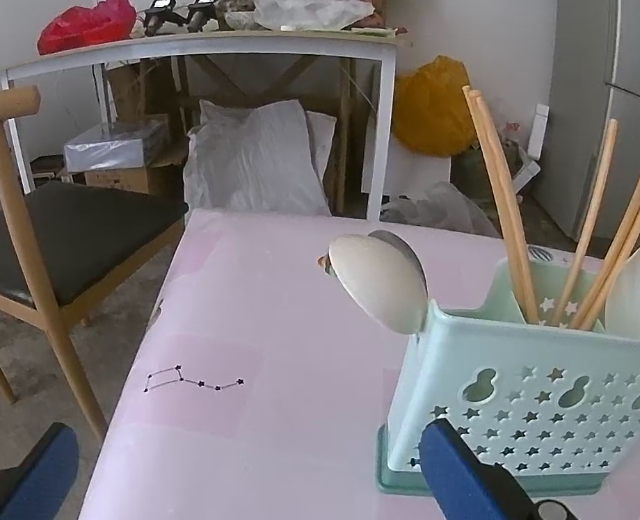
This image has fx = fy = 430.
### Say which is nearer to the lens: the wooden chair at (18, 228) or the pink table at (249, 457).
pink table

### Is the cluttered white desk at (207, 47) less than 0.4 metres from the camera? (Y/N)
N

### What distance separates the point at (149, 454) from the camera, in m? Leave out the unit.
0.25

### Between the mint green utensil caddy at (540, 401) and the point at (248, 46), which is nearer the lens?
mint green utensil caddy at (540, 401)

